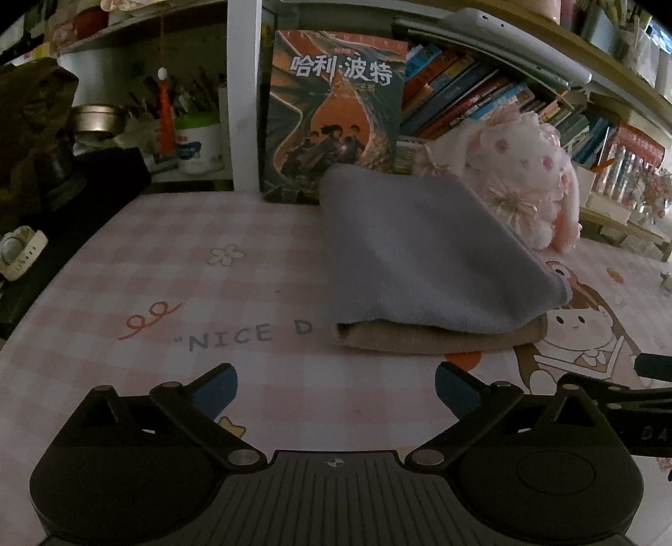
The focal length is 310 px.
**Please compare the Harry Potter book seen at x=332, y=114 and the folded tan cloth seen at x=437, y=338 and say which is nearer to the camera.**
The folded tan cloth

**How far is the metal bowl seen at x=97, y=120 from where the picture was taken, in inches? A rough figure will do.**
14 inches

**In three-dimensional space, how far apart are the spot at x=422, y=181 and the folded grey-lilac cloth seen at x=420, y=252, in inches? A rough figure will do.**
6 inches

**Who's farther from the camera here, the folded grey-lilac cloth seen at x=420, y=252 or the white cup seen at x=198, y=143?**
The white cup

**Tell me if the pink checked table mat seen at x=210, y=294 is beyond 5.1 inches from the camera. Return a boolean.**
True

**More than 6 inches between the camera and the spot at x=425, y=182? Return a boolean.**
True

